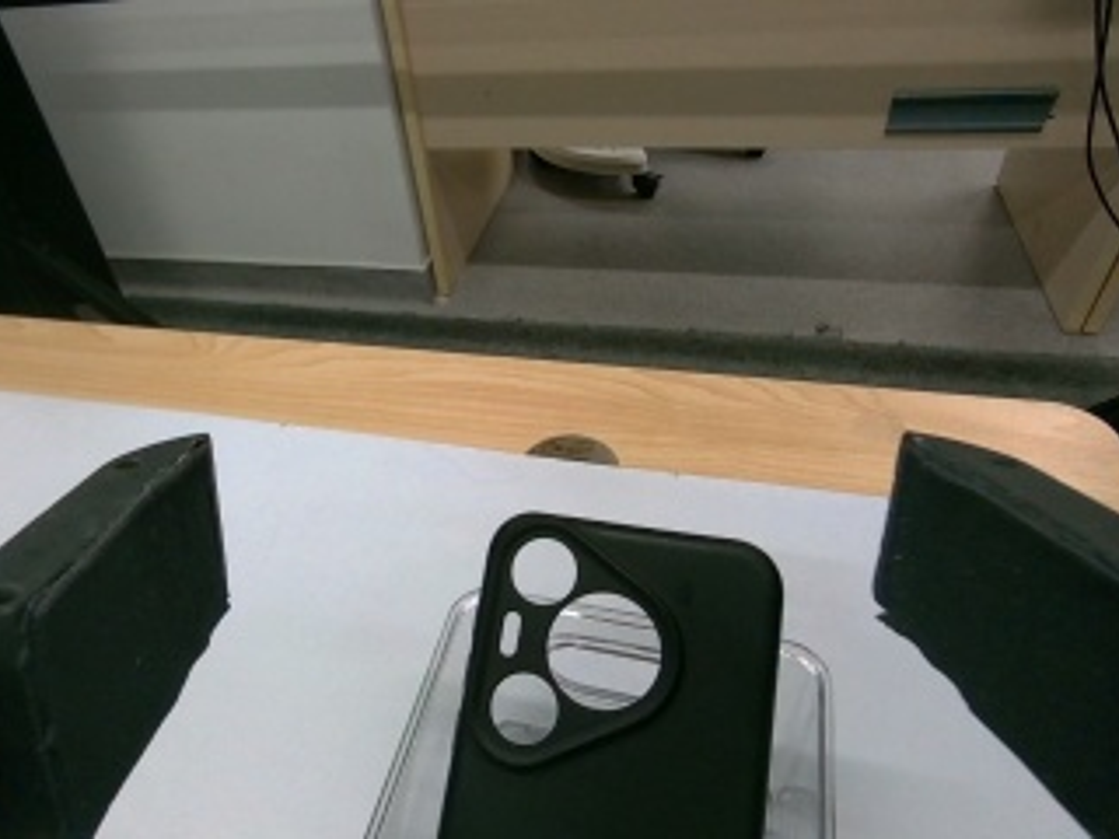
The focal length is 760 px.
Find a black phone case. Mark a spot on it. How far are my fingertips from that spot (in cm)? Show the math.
Where the fingertips would meet: at (543, 463), depth ≈ 11.2 cm
Black phone case: at (652, 767), depth ≈ 18.0 cm
Forward = object depth - fingertip depth = 18.0 - 11.2 = 6.8 cm
Right of the fingertips ≈ 3.1 cm
Down from the fingertips ≈ 7.6 cm
Straight-line distance = √(forward² + right² + down²) = √(6.8² + 3.1² + 7.6²) = 10.7 cm
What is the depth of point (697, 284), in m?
1.572
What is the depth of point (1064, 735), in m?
0.070
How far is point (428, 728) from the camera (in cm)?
19.2
